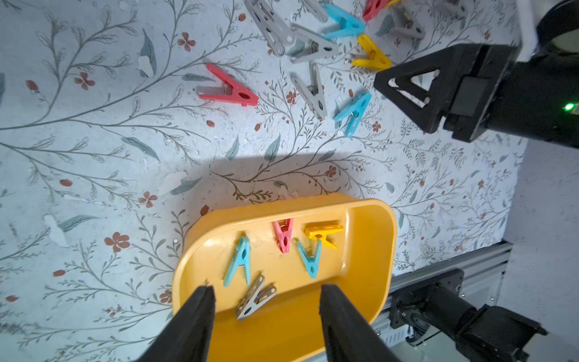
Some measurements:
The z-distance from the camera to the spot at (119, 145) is 17.6 centimetres.
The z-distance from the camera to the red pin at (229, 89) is 20.8 centimetres.
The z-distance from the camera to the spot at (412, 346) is 47.7 centimetres.
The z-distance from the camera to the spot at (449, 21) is 32.7 centimetres.
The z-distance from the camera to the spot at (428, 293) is 42.9 centimetres.
